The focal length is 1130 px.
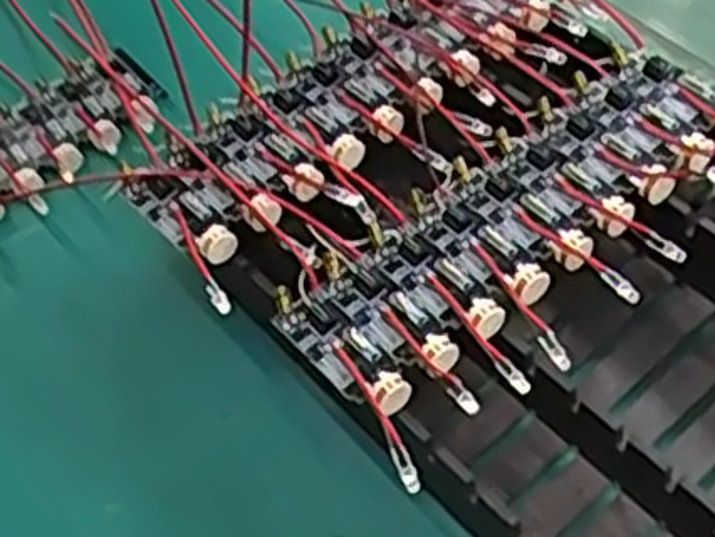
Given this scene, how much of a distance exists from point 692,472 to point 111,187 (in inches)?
7.11

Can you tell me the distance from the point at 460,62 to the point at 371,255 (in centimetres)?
7.4

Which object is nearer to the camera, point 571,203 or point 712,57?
point 571,203

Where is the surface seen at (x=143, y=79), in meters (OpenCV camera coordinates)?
(-0.077, -0.068, 0.406)

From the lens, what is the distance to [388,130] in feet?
1.077

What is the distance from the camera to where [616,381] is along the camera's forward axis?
0.306 m

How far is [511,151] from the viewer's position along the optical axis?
31.5 cm

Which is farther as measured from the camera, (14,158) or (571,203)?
(14,158)

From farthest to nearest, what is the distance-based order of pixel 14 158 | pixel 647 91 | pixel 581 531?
pixel 14 158 > pixel 647 91 > pixel 581 531

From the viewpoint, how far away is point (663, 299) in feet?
1.051

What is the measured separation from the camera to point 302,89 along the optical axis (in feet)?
1.122

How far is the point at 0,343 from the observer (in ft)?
1.199

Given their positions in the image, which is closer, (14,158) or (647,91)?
(647,91)

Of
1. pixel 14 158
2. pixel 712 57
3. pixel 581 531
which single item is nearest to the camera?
pixel 581 531

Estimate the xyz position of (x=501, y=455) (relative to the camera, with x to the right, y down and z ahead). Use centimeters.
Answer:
(3.9, 5.0, 30.3)

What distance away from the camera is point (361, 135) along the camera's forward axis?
0.330 metres

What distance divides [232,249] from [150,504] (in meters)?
0.079

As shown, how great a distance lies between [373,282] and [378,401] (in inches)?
1.43

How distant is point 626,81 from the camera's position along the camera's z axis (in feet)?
1.062

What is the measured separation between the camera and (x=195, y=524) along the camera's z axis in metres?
0.322

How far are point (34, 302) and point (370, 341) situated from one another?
0.130 meters

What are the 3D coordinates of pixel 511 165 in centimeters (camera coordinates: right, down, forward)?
(4.3, -2.9, 31.3)

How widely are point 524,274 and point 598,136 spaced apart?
0.175 feet
